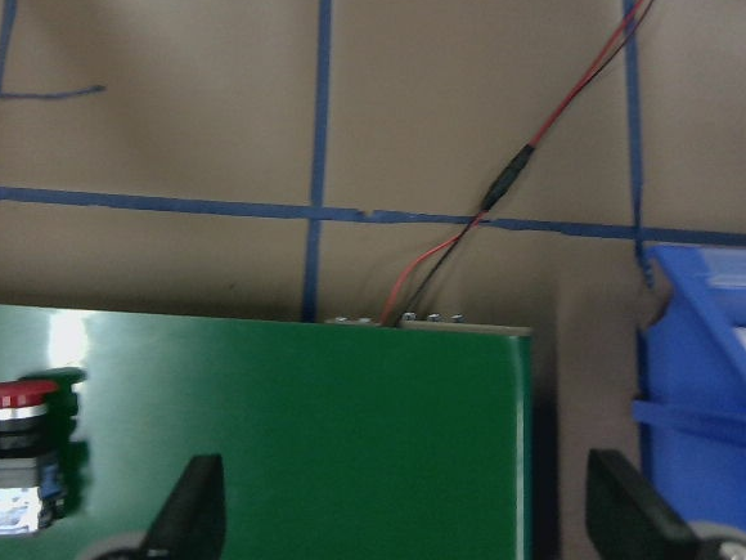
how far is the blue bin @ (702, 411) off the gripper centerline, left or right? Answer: right by 7.2 in
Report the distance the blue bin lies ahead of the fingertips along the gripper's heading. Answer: approx. 6.7 in
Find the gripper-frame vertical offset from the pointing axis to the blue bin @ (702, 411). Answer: down by 1.9 in
